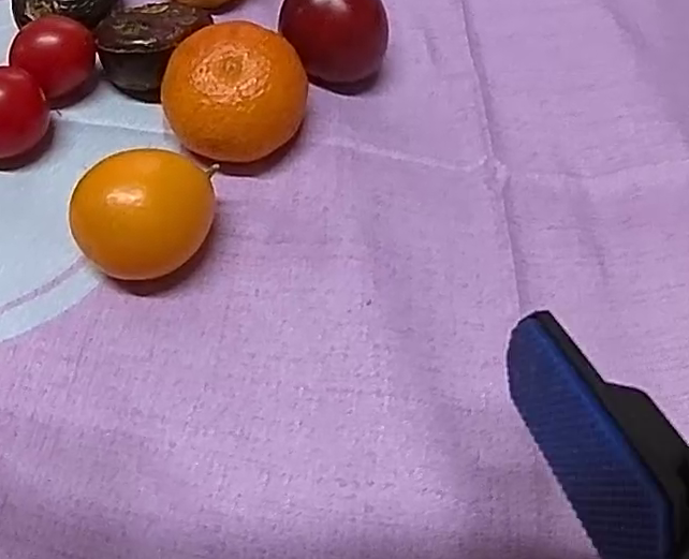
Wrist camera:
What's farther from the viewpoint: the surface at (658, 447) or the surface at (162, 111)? the surface at (162, 111)
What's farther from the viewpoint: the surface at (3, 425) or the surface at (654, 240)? the surface at (654, 240)
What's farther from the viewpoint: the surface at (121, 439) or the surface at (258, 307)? the surface at (258, 307)
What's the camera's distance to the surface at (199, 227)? 16.8 centimetres
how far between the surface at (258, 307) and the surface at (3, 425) 7.5 centimetres
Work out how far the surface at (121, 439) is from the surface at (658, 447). 12.2 centimetres
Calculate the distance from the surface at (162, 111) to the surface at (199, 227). 6.8 centimetres
